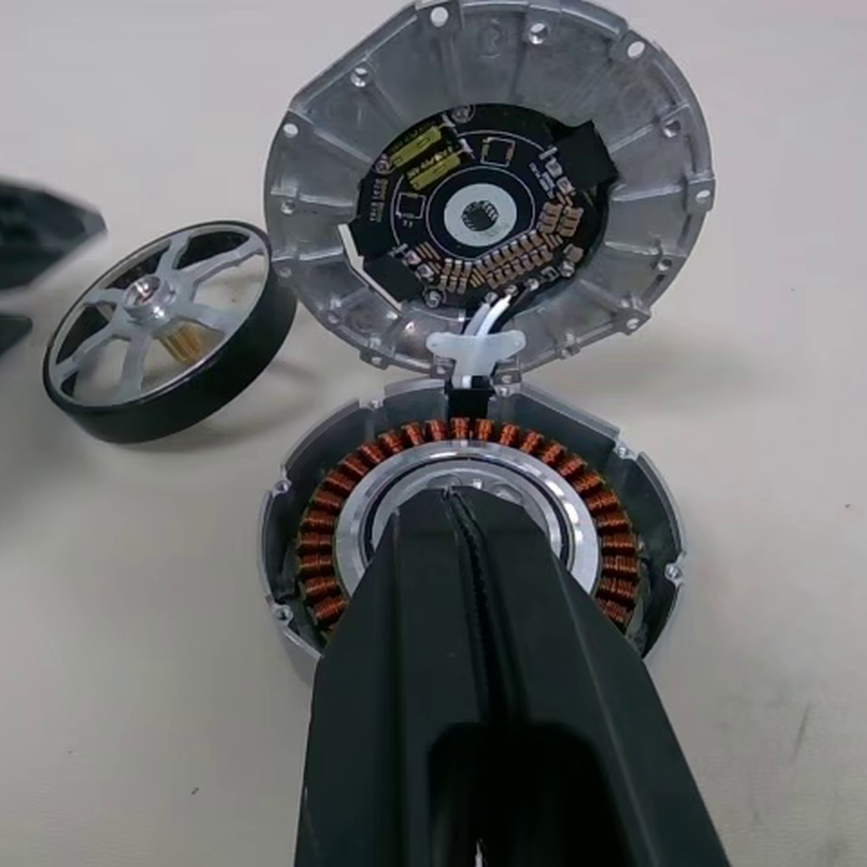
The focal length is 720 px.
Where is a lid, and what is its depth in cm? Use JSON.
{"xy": [494, 170], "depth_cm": 14.7}
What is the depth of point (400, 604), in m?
0.068
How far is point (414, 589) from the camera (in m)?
0.069
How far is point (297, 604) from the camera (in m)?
0.154
